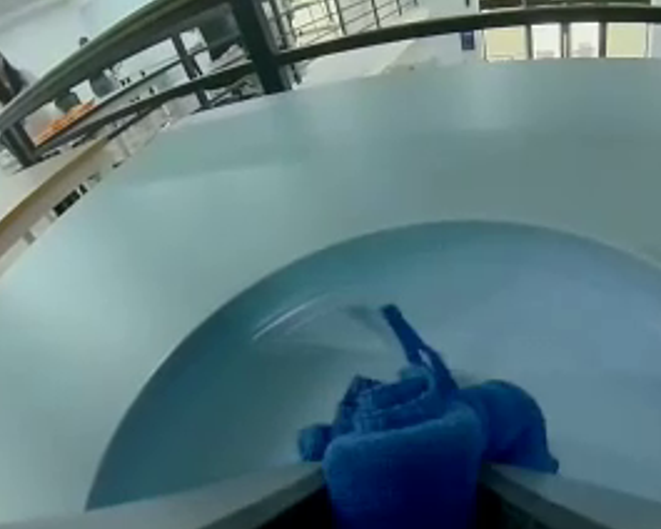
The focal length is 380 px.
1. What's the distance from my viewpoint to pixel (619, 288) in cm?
Approx. 13 cm
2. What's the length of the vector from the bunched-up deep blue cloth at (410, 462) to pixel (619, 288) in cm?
Approx. 12 cm
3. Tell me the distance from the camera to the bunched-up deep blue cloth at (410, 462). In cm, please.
Approx. 8 cm
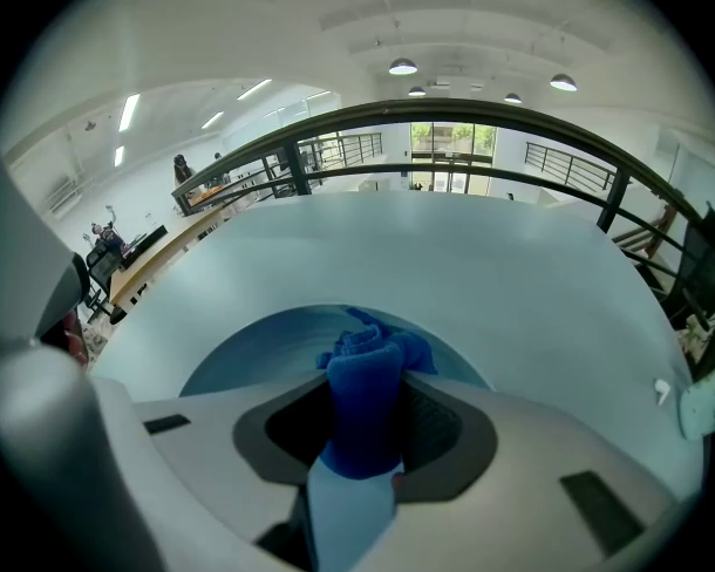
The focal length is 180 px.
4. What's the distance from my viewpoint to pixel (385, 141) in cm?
Approx. 512 cm
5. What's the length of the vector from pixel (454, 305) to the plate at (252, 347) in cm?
Approx. 20 cm
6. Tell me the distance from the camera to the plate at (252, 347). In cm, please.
Approx. 14 cm
